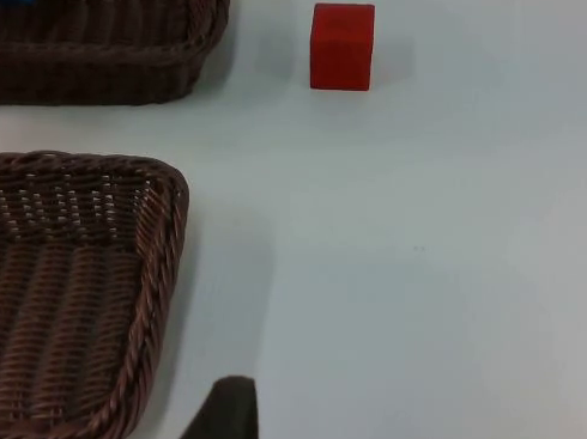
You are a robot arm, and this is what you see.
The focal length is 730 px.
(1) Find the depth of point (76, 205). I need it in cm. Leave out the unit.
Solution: 47.1
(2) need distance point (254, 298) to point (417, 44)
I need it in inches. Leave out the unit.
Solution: 11.6
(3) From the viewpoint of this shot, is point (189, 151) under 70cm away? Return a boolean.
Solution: True
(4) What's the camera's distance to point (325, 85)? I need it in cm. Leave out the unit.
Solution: 59.8
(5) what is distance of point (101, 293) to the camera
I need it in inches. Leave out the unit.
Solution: 18.1
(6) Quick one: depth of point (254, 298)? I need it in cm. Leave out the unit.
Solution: 46.7
